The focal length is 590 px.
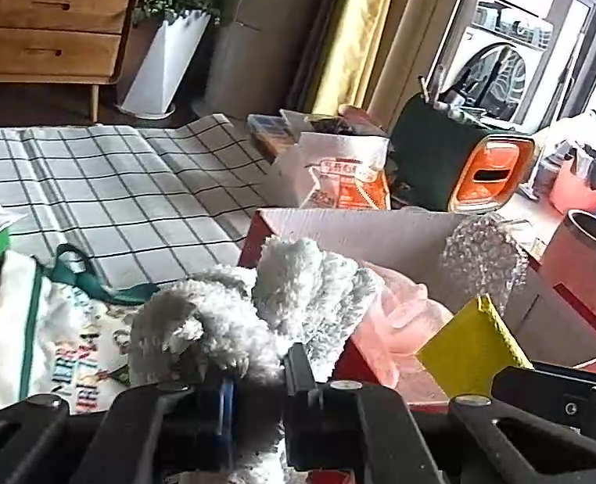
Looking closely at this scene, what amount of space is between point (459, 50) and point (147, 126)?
46.12 inches

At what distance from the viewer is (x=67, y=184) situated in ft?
1.945

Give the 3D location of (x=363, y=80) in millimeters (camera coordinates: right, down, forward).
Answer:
(226, -546, 1934)

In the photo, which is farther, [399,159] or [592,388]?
[399,159]

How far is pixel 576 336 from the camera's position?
0.495 meters

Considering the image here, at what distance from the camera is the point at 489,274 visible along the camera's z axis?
508mm

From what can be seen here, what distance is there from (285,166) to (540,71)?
7.770ft

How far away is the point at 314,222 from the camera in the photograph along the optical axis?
49.2 centimetres

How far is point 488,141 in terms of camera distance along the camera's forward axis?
758mm

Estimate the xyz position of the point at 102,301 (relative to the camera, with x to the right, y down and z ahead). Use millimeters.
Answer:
(-127, 40, 367)

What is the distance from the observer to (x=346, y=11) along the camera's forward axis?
176.0 centimetres

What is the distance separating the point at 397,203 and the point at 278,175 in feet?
0.677

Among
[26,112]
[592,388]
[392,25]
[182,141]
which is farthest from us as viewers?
[392,25]

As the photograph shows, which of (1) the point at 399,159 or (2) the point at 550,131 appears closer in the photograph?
(1) the point at 399,159

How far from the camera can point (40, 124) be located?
66.46 inches

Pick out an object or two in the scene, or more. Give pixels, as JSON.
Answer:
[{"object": "fluffy white towel", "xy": [253, 315]}]

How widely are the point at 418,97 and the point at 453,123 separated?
2.91 inches

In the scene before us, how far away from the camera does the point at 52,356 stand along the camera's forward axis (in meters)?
0.317
